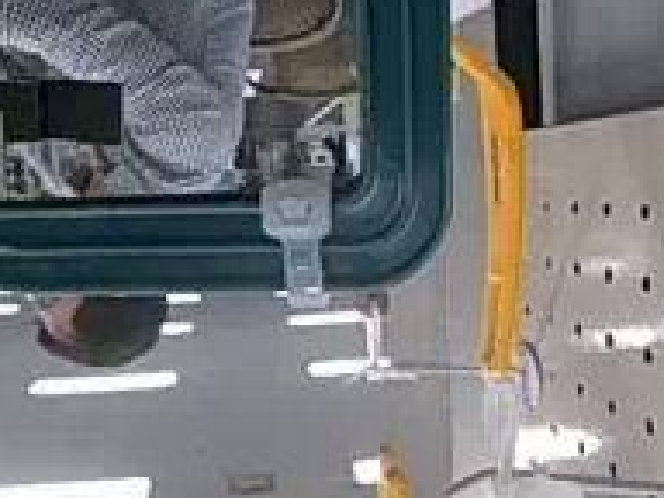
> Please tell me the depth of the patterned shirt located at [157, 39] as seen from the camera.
Roughly 39.8 in
